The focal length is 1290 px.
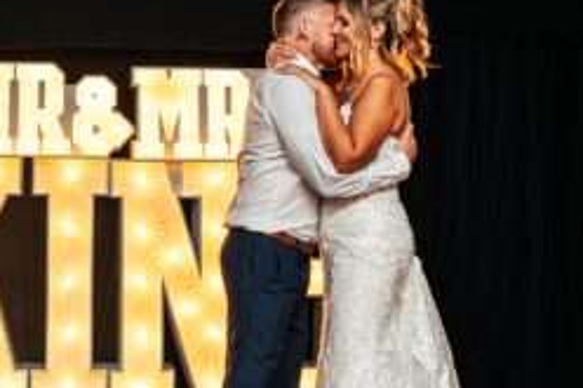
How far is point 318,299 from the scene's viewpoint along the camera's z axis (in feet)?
20.1

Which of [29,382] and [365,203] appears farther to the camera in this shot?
[29,382]

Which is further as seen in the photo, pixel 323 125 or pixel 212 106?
pixel 212 106

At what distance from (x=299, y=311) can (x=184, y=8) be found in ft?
8.67

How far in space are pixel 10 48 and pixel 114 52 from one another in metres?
0.57

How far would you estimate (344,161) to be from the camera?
136 inches

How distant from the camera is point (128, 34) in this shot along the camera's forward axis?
5.96 meters

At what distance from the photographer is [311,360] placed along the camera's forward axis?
20.8 feet

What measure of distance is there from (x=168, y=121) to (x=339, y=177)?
8.58ft

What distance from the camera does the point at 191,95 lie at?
19.7 ft

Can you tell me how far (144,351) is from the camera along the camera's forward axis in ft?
19.4

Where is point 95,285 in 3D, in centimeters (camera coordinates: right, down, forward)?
(-97, 45, 634)

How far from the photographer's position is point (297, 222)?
3558 millimetres

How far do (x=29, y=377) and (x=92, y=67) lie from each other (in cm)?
154

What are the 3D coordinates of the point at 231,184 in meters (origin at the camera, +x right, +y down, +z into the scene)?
(-0.28, -0.04, 6.01)

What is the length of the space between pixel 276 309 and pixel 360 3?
0.86 m

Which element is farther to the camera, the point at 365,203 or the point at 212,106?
the point at 212,106

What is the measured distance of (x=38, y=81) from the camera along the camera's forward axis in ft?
19.2

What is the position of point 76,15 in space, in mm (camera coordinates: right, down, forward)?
(-992, -826, 5895)

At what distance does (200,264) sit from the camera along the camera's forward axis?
595cm

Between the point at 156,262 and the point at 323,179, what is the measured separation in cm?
256
